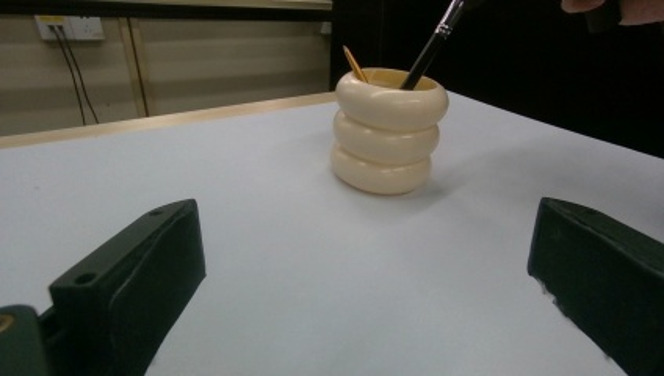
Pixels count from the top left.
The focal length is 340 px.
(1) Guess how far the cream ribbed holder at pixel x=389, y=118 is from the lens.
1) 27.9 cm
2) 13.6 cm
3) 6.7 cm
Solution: 1)
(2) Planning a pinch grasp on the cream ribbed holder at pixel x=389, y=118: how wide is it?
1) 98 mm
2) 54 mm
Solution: 1)
